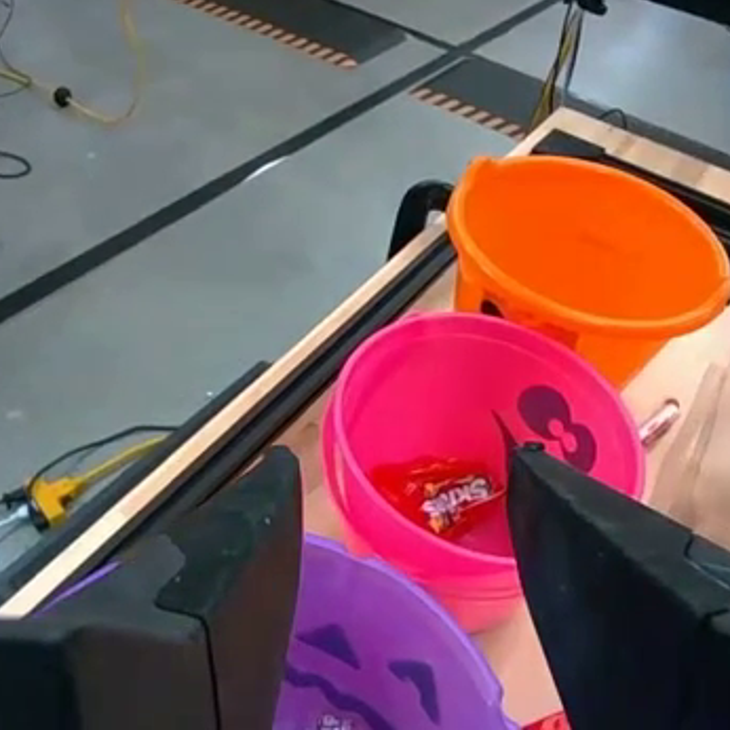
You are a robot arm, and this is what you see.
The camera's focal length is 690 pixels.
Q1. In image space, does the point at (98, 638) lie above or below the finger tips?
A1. below

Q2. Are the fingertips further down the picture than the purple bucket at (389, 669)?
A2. no

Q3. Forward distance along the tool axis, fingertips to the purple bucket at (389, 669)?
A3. 11.1 cm

